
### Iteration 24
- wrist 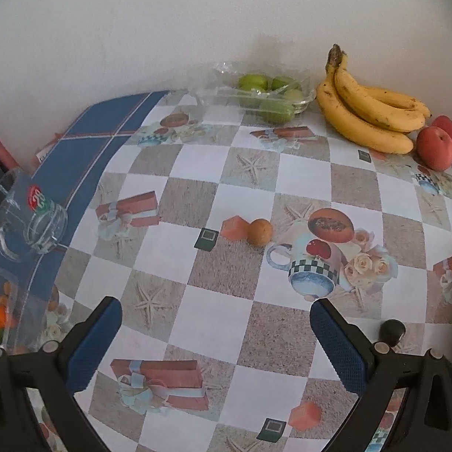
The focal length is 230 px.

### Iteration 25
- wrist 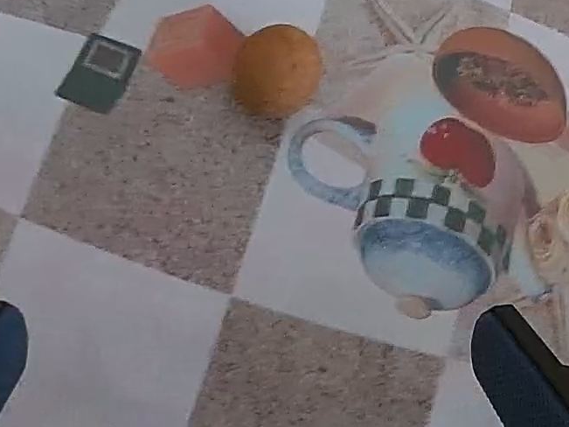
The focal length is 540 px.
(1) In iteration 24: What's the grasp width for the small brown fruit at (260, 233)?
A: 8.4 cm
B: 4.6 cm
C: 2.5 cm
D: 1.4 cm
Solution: C
